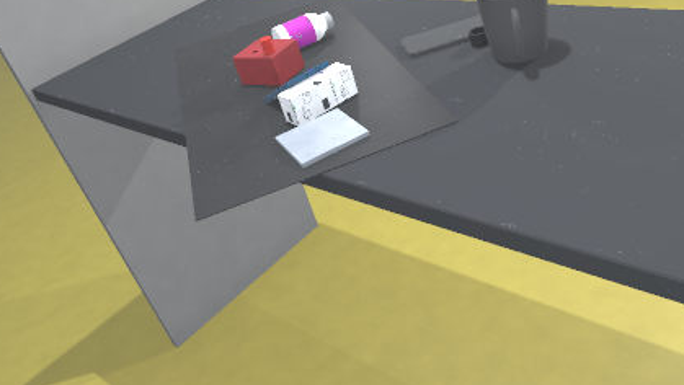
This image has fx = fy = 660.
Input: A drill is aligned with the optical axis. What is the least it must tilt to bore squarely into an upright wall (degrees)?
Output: Approximately 33°.
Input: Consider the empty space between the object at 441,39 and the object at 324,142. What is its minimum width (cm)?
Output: Approximately 17.5 cm.
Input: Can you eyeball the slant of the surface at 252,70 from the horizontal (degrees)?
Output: Approximately 90°.
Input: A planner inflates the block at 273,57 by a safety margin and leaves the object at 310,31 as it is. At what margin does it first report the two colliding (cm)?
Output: Approximately 2.8 cm.
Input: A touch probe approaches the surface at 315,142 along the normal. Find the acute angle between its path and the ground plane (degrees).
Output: Approximately 90°.
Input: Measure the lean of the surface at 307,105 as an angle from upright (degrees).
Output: Approximately 0°.
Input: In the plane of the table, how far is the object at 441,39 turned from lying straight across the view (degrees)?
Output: Approximately 8°.
